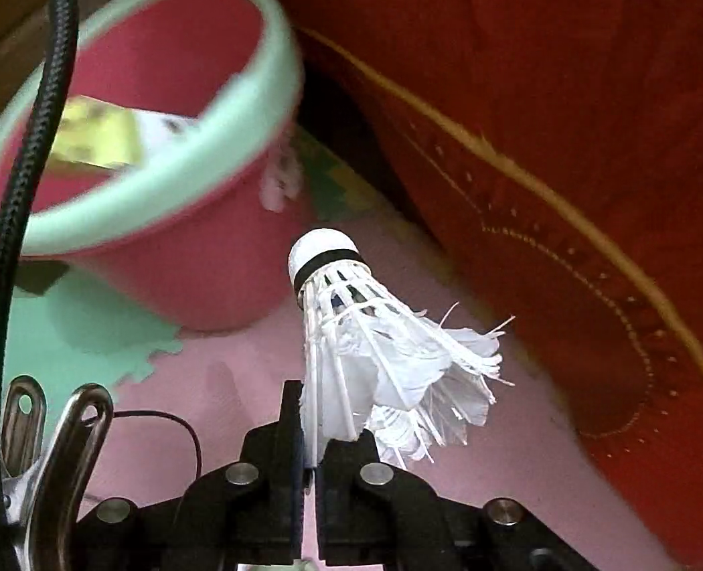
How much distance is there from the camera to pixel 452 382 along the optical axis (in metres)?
0.131

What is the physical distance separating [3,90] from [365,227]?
15.05 inches

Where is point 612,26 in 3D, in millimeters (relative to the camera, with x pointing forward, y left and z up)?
(96, -92, 86)

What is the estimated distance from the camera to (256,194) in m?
0.260

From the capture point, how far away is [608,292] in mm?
192

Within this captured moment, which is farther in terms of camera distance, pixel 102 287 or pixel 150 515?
pixel 102 287

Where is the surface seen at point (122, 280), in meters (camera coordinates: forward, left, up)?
(0.253, 0.159, 0.003)

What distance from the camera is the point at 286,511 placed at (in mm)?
73

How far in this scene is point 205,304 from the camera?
1.063 ft

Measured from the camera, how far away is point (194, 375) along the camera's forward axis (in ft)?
1.284

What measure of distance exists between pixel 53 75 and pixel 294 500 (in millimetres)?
102

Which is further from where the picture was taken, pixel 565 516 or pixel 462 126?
pixel 565 516

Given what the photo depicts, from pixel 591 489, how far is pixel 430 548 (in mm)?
370

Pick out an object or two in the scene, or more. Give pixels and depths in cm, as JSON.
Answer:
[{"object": "white feather shuttlecock", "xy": [365, 346], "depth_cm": 12.0}]

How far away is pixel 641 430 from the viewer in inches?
8.95

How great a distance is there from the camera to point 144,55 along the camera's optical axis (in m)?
0.275

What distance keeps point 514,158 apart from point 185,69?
28.0 centimetres

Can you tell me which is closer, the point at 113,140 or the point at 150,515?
the point at 150,515
